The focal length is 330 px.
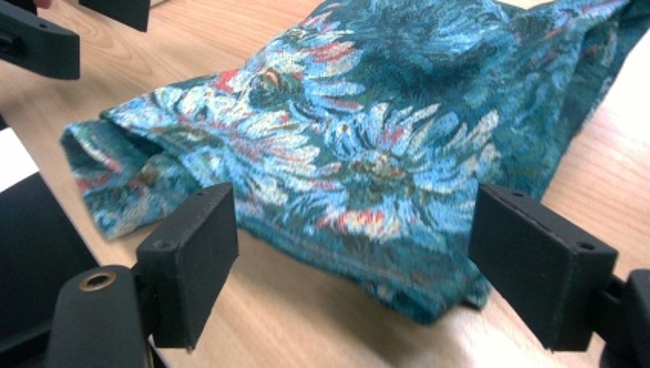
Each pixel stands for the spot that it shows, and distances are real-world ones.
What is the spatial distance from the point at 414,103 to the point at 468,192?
0.225 feet

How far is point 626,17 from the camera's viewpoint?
0.14 m

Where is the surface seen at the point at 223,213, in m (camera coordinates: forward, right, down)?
(0.087, -0.026, 0.008)

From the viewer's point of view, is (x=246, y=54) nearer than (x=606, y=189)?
No

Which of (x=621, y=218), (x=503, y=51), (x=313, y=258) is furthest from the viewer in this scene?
(x=503, y=51)

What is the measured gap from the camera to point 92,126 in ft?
0.48

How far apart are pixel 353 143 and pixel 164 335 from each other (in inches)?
5.07

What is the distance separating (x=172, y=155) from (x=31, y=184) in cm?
13.1

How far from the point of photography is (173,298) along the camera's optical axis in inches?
2.61

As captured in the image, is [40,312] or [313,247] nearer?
[313,247]

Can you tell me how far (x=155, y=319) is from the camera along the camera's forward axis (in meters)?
0.07

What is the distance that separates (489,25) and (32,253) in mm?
276

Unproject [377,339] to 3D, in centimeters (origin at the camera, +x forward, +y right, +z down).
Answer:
(12.3, 2.0, 5.7)

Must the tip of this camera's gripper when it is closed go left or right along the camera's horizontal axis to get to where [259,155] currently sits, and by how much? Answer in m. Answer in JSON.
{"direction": "left", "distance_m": 0.038}

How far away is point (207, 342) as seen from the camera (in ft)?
0.42

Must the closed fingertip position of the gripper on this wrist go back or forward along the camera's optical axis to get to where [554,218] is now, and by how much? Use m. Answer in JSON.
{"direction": "back", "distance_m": 0.040}

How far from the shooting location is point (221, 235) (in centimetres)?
8.5

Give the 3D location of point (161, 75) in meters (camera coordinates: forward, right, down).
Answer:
(0.256, -0.125, -0.084)

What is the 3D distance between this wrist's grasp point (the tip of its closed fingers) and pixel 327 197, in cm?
3.3

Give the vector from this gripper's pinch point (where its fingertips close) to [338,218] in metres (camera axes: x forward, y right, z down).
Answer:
(0.023, -0.003, 0.005)

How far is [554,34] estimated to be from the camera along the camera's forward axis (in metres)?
0.14

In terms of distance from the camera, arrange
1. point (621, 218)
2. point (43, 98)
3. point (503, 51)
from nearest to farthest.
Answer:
point (621, 218) → point (503, 51) → point (43, 98)

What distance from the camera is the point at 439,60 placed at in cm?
18.3

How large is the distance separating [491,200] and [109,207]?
16.5 cm

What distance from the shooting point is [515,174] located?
0.13 metres

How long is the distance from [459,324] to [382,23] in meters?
0.18

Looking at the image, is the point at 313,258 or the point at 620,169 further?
the point at 620,169
